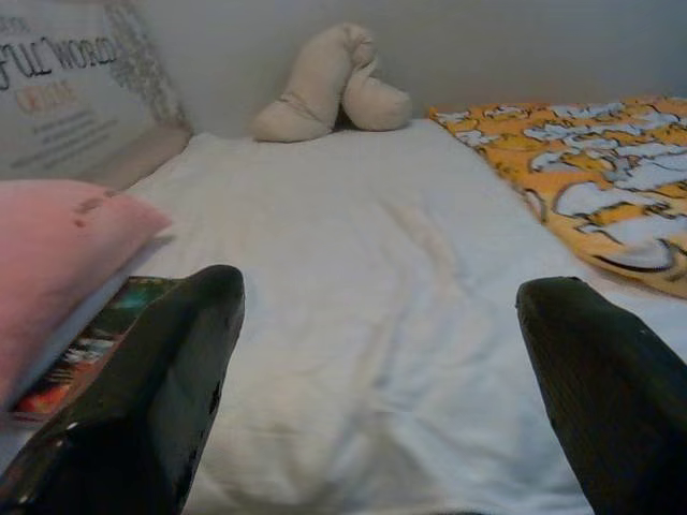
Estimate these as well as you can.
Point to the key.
This photo doesn't show any key.
From the viewpoint of this shot, is the spot at pixel column 598, row 248 under 100 cm away?
Yep.
Point to a white sheet.
column 354, row 247
Does the spot at pixel column 206, row 284 appear deeper in the image than the spot at pixel column 247, row 259?
Nope.
